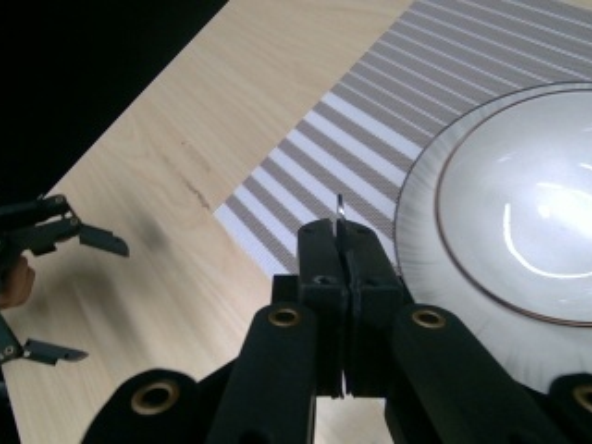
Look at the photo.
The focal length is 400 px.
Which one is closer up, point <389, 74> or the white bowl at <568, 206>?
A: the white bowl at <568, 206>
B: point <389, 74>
A

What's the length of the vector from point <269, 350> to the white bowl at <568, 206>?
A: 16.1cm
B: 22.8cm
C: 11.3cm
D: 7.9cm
B

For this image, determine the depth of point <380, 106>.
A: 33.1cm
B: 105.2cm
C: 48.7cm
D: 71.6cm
A

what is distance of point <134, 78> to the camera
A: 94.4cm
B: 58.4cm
B

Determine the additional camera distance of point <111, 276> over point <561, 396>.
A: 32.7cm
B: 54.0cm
A

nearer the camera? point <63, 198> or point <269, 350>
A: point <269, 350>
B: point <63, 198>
A

